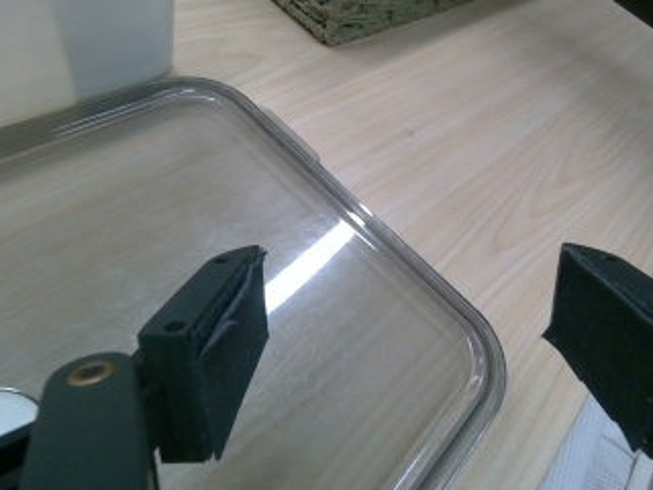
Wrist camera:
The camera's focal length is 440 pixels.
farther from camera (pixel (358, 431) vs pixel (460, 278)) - pixel (460, 278)
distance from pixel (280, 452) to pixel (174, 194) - 11cm
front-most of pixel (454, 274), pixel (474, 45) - pixel (454, 274)
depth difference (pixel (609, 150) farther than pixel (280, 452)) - 14cm
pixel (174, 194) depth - 19cm
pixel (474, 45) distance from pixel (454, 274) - 21cm
